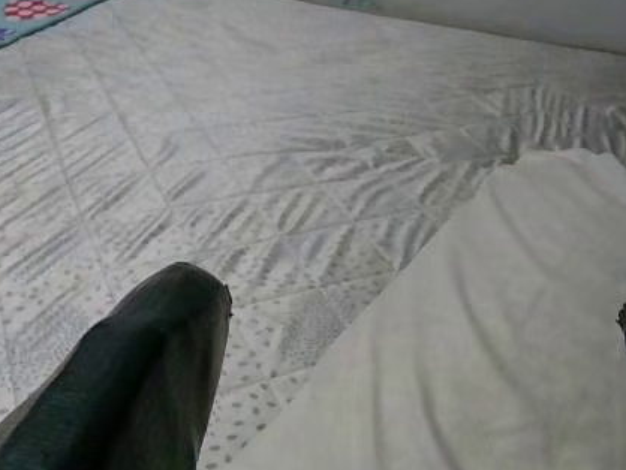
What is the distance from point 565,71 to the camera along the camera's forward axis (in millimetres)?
1162

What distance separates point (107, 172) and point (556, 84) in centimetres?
79.3

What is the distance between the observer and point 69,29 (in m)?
1.240

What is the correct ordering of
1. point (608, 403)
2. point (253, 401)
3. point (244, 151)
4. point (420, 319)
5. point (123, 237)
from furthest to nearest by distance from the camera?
point (244, 151) → point (123, 237) → point (253, 401) → point (420, 319) → point (608, 403)

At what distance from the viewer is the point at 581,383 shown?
35.6cm

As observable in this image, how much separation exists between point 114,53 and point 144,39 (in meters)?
0.077

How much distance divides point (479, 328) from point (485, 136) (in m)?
0.612

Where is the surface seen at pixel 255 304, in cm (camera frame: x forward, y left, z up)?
(63.5, 5.8, -7.3)

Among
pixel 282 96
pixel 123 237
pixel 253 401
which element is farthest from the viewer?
pixel 282 96

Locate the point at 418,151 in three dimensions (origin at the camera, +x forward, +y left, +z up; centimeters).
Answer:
(90.4, -15.7, 12.1)

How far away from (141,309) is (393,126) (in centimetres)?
91.5

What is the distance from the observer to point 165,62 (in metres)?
1.126

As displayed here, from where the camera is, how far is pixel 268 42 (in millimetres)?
1224

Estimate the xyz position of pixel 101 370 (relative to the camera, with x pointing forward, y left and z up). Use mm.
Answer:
(68, 23, -15)

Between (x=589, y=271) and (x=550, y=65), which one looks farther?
(x=550, y=65)

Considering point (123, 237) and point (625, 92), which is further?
point (625, 92)

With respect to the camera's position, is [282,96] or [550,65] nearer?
[282,96]

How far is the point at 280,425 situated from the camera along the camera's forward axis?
402 mm

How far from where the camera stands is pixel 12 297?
63.6cm

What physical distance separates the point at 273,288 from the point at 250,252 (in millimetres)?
66

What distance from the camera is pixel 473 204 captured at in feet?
1.865

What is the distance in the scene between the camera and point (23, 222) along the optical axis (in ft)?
2.419

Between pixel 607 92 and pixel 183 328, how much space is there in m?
1.187
